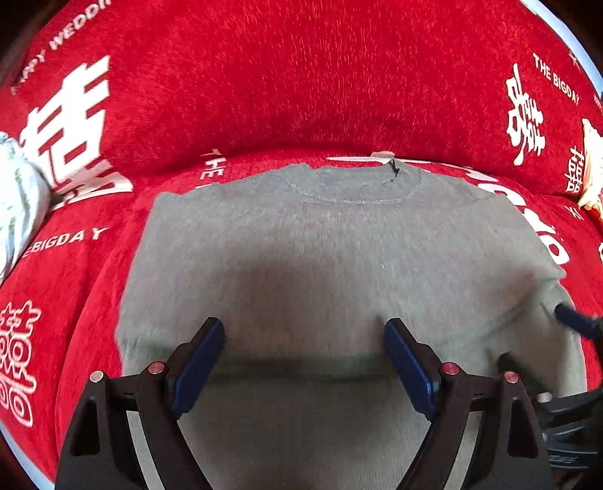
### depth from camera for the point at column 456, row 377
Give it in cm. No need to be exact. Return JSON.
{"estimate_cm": 6}

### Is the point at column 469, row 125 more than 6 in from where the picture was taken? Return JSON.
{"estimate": true}

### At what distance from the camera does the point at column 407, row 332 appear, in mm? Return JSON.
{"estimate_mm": 98}

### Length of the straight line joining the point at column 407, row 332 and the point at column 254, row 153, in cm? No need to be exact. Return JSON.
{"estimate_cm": 30}

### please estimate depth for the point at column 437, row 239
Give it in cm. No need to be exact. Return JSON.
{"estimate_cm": 18}

